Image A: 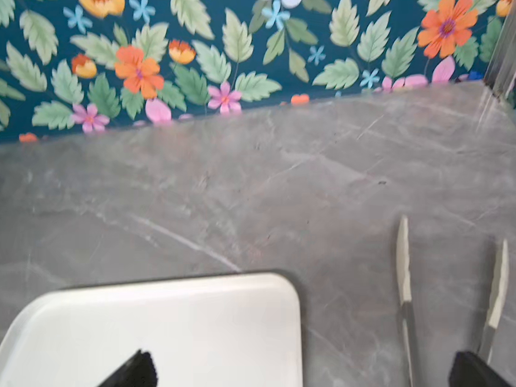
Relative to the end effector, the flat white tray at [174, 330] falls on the left.
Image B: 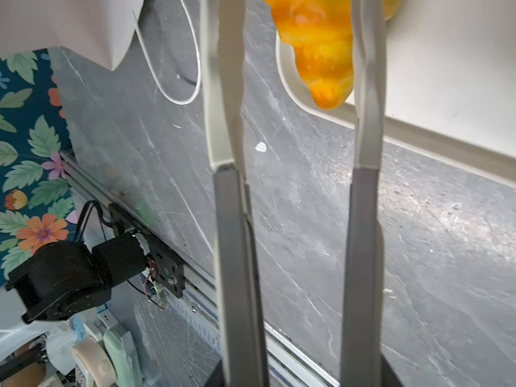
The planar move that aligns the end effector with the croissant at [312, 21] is 0.3 inches to the right and 3.5 inches up.
